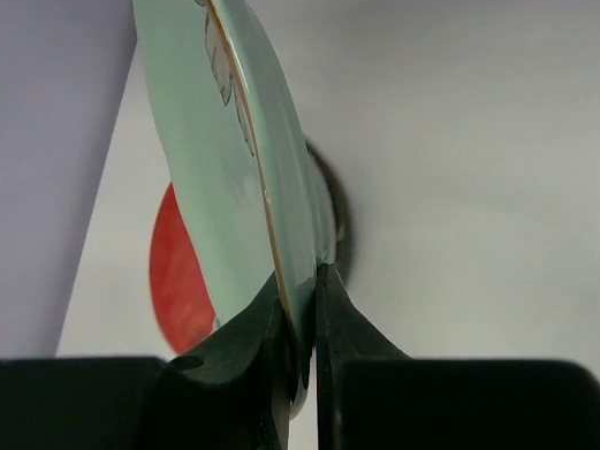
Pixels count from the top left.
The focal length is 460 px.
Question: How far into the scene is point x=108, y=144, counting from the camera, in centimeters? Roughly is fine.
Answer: 68

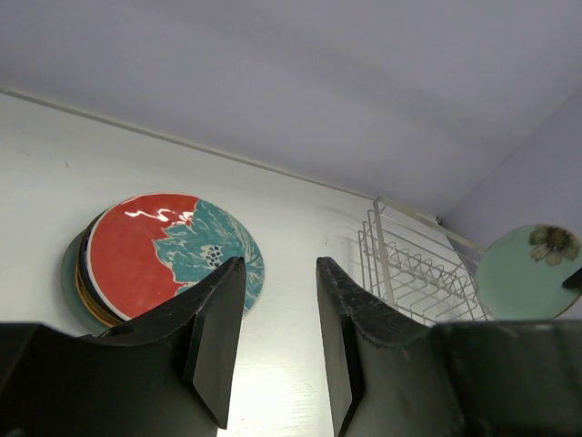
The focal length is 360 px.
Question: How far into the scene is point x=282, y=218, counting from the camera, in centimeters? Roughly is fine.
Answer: 71

